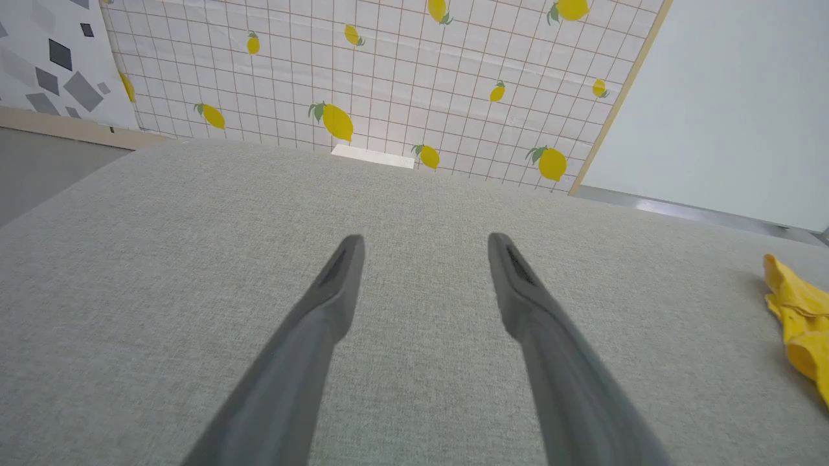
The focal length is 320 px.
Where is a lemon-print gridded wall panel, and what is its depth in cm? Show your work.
Location: (388, 77)
Edge pixels: (136, 97), (624, 97)
Size in pixels = 624 - 136 = 488 px
Real size ≈ 123.6 cm
Depth = focal length × real size / size in pixels = 320 × 123.6 / 488 = 81.0 cm
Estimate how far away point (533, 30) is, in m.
0.671
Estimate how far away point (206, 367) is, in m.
0.147
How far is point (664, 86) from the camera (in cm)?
86.9
